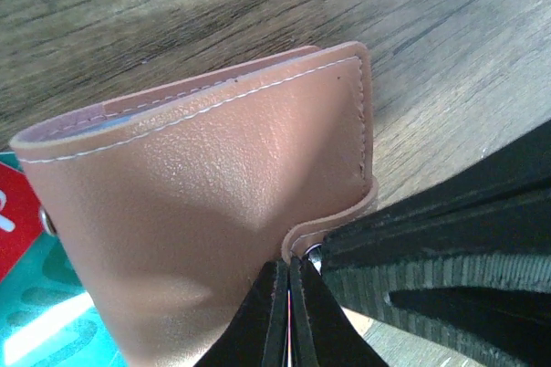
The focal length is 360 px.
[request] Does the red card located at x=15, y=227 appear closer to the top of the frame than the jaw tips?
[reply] yes
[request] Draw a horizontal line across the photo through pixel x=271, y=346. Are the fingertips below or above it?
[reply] above
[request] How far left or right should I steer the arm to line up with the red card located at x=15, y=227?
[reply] left 5.5 cm
